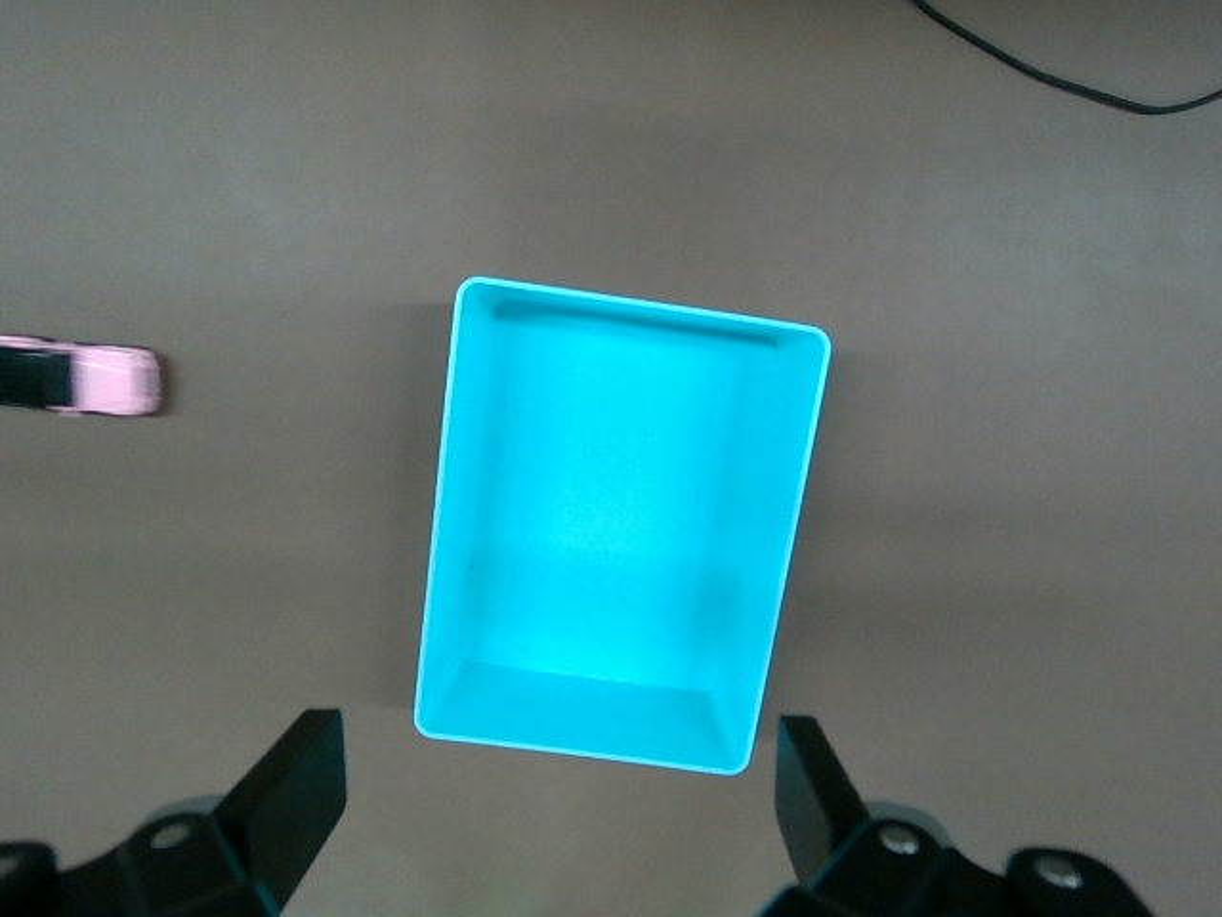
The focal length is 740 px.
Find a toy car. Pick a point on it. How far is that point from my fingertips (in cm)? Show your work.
Where the fingertips would meet: at (567, 730), depth ≈ 16.4 cm
Toy car: at (62, 377), depth ≈ 54.7 cm
Ahead = object depth − fingertip depth = 54.7 − 16.4 = 38.3 cm
Right of the fingertips ≈ -40.3 cm
Down from the fingertips ≈ -12.3 cm
Straight-line distance = √(ahead² + right² + down²) = √(38.3² + (-40.3)² + (-12.3)²) = 56.9 cm
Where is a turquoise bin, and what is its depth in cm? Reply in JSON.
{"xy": [631, 438], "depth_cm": 57.2}
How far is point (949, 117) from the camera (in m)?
0.535
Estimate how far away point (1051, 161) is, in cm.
54.1
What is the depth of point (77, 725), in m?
0.617
